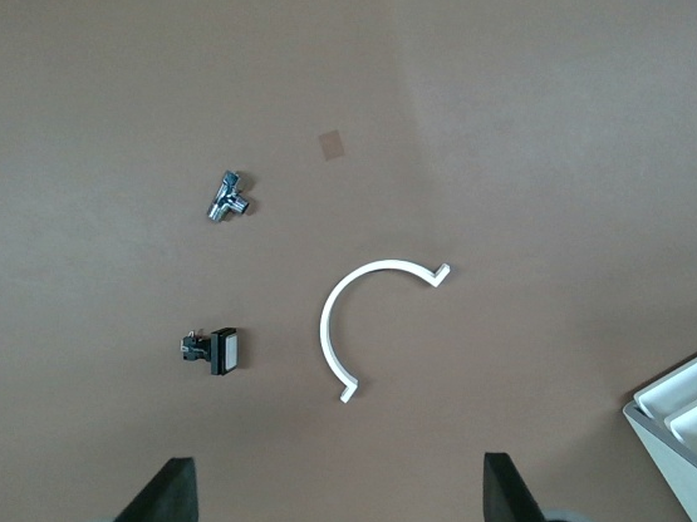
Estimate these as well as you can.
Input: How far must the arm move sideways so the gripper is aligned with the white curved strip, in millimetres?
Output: Just about 79 millimetres right.
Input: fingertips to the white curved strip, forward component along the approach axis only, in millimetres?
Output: Around 388 millimetres to go.
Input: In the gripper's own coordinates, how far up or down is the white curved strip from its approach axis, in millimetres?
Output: The white curved strip is 31 millimetres up.
